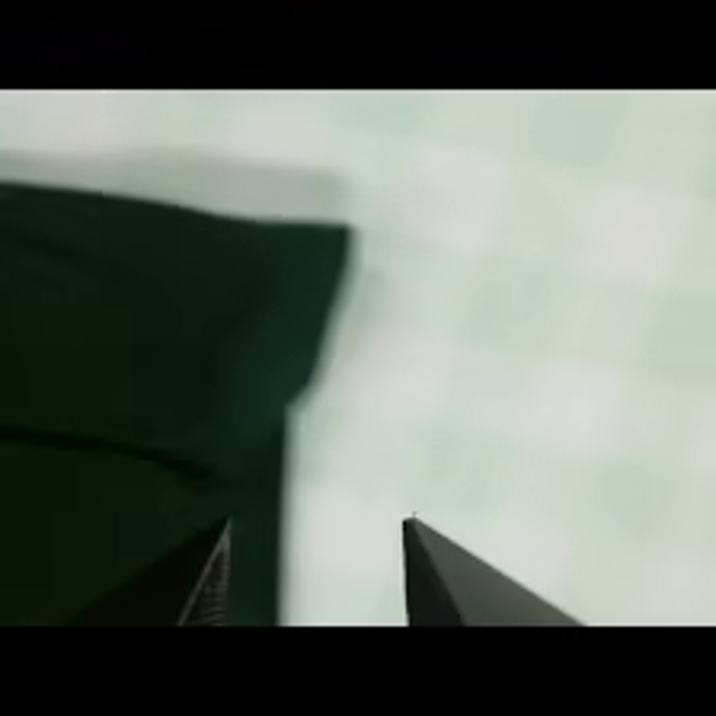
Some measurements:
Operator: Straight-line distance, point 244,174 to point 330,135?
Options: 1.2 centimeters | 2.2 centimeters | 3.9 centimeters
Robot: 3.9 centimeters
Operator: Need depth of point 660,324 from the camera.
Options: 254.8 centimeters | 128.1 centimeters | 32.4 centimeters | 64.4 centimeters
Robot: 32.4 centimeters
Operator: Looking at this photo, what's the depth of point 557,458?
Options: 20.3 centimeters | 55.8 centimeters | 33.6 centimeters | 92.5 centimeters
Robot: 33.6 centimeters
Operator: More than 20 centimeters between the camera and point 132,241?
Options: Yes | No
Robot: Yes
Operator: What's the range from the camera to point 330,135?
Options: 53.0 centimeters | 92.2 centimeters | 30.5 centimeters | 17.5 centimeters
Robot: 30.5 centimeters
Operator: Any idea how far point 132,241 is from point 557,458?
Options: 32.9 centimeters | 21.3 centimeters | 50.8 centimeters
Robot: 21.3 centimeters
Operator: I'd like the distance from the camera to point 244,174.
Options: 18.4 centimeters | 85.7 centimeters | 51.3 centimeters | 30.7 centimeters
Robot: 30.7 centimeters
